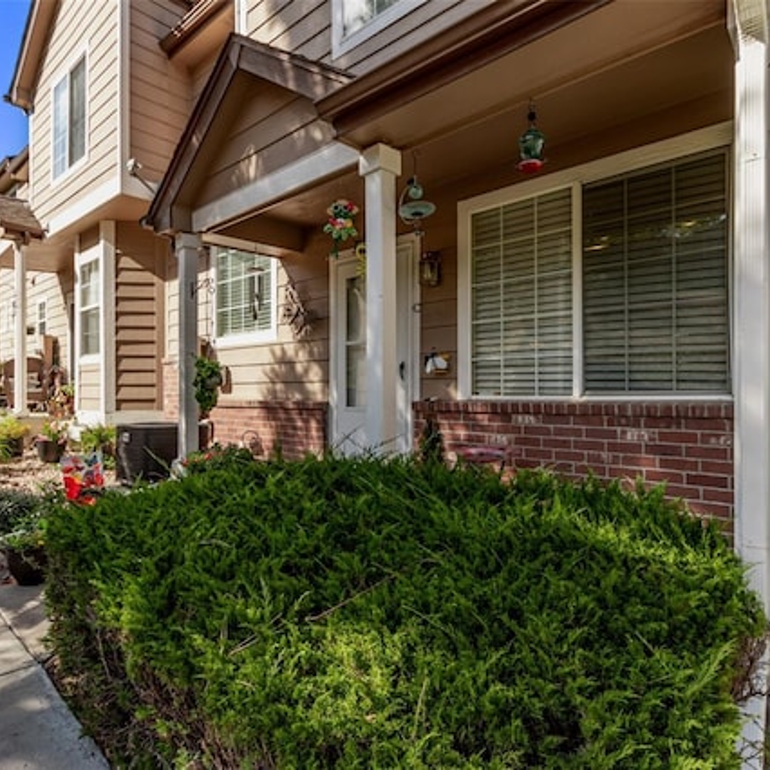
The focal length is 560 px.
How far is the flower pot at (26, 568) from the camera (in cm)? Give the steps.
Endpoints: (5, 562), (45, 562)
Real size ≈ 24.1 cm
Size in pixels = 45 - 5 = 40 px
Depth = focal length · real size / size in pixels = 560 · 24.1 / 40 = 337.4 cm
